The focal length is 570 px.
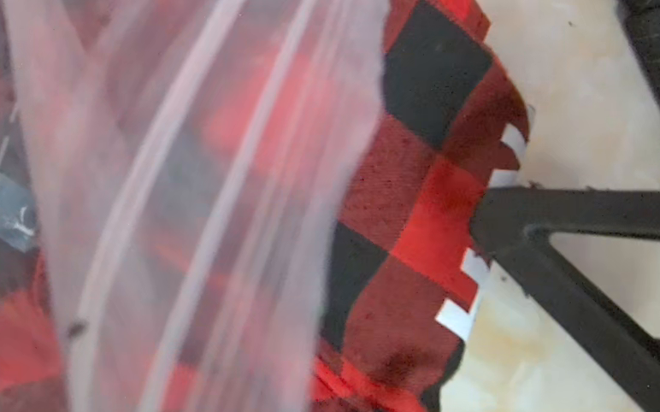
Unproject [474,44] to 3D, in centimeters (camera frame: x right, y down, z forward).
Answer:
(5.1, -5.8, 23.9)

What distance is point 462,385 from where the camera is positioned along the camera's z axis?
0.259 m

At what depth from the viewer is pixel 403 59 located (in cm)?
22.8

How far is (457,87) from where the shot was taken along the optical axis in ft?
0.766

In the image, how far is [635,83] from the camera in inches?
13.21

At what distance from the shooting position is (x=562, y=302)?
194 mm

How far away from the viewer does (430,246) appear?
8.84 inches

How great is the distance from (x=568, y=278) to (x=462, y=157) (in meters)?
0.054

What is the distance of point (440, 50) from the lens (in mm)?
233

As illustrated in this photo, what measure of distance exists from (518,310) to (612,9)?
0.516ft

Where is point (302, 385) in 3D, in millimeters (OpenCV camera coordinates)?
(-11, 53, 198)

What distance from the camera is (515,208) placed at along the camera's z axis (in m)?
0.204

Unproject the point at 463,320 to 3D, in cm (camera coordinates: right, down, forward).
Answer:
(4.2, 3.6, 23.1)

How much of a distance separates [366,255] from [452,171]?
4.4cm

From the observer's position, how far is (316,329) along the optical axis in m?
0.204

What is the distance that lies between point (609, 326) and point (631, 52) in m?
0.196
